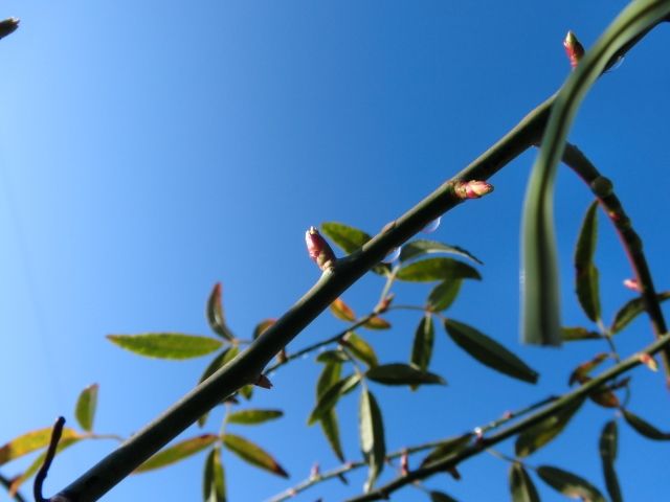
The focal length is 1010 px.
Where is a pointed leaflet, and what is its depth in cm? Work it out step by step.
Pixel: (587, 265)
Endpoints: (588, 206), (592, 320)
Span in the image = √((592 − 588)² + (320 − 206)²) = 114 px
True span ≈ 3.2 cm
Distance from the camera = focal length × true span / span in the image = 1010 × 3.2 / 114 = 28.4 cm
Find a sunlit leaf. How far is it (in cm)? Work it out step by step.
Pixel: (166, 344)
Endpoints: (107, 338), (220, 346)
Span in the image = √((220 − 107)² + (346 − 338)²) = 113 px
True span ≈ 3.1 cm
Distance from the camera = focal length × true span / span in the image = 1010 × 3.1 / 113 = 27.7 cm
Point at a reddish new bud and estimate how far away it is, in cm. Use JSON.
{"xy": [319, 249], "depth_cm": 18.1}
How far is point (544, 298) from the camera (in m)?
0.12
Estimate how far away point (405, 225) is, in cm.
17.3
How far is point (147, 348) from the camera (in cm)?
26.7
